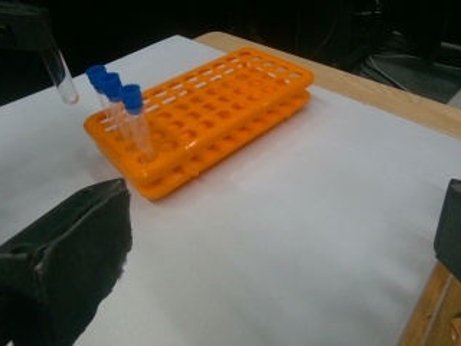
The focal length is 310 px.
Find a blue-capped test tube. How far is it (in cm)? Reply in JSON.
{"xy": [130, 92], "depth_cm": 23.2}
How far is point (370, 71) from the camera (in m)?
1.74
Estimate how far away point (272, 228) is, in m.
0.28
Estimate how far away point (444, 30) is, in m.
1.38
